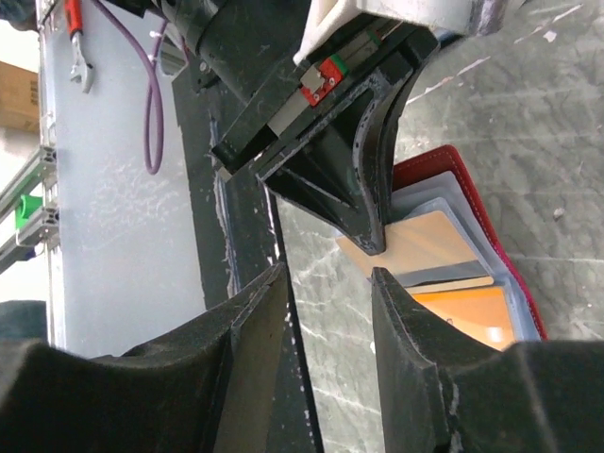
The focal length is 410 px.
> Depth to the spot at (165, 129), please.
About 21.0 inches.
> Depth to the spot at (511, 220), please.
About 9.8 inches.
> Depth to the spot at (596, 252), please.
About 8.5 inches.
